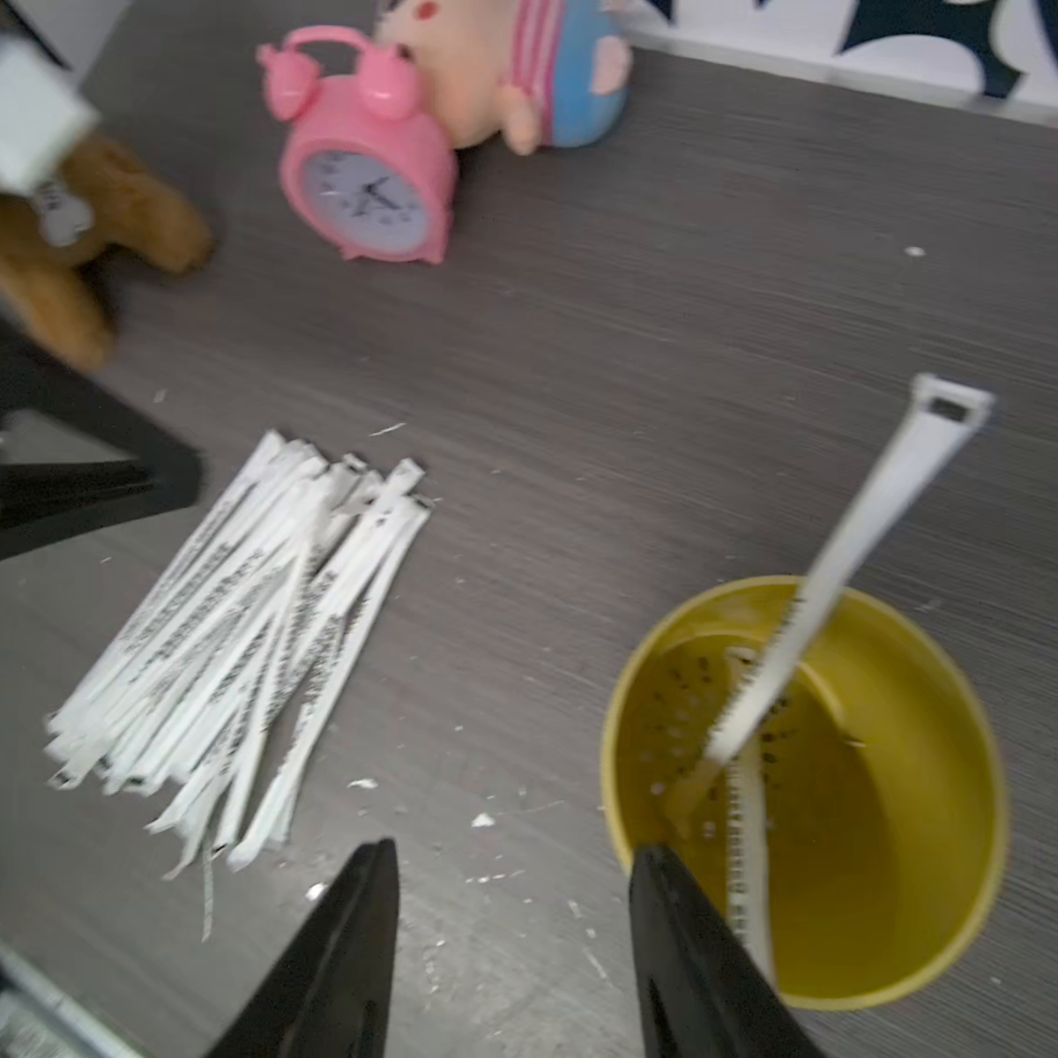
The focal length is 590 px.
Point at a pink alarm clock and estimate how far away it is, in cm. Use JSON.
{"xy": [369, 160], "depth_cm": 35.9}
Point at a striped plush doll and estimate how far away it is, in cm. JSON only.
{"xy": [522, 63], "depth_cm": 36.9}
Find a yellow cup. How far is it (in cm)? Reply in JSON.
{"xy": [886, 787], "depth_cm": 23.2}
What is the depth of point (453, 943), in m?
0.326
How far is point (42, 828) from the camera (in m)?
0.383
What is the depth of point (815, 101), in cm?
41.3
